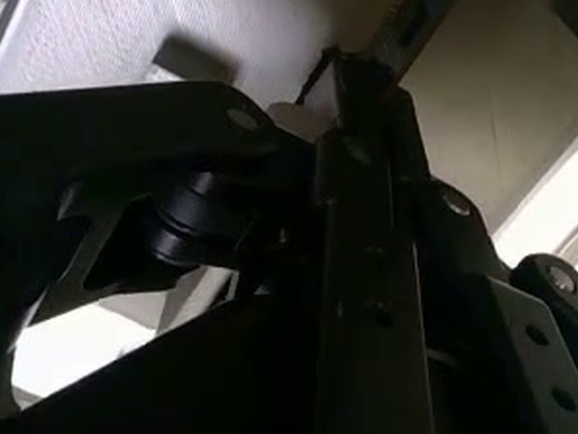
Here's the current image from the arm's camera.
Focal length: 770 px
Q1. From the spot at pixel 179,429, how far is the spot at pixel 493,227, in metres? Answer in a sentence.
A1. From the spot at pixel 179,429 to the spot at pixel 493,227 it is 0.13 metres.

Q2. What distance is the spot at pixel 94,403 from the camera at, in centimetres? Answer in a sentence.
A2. Along the camera's viewing axis, the spot at pixel 94,403 is 7 centimetres out.

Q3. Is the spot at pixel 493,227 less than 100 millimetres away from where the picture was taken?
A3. nope

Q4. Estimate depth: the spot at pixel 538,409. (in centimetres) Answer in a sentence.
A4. The estimated depth of the spot at pixel 538,409 from the camera is 8 centimetres.

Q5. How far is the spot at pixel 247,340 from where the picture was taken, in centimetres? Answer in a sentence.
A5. The spot at pixel 247,340 appears at a camera distance of 8 centimetres.

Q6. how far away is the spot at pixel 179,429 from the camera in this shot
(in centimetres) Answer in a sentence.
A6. In this image, the depth of the spot at pixel 179,429 is roughly 7 centimetres.

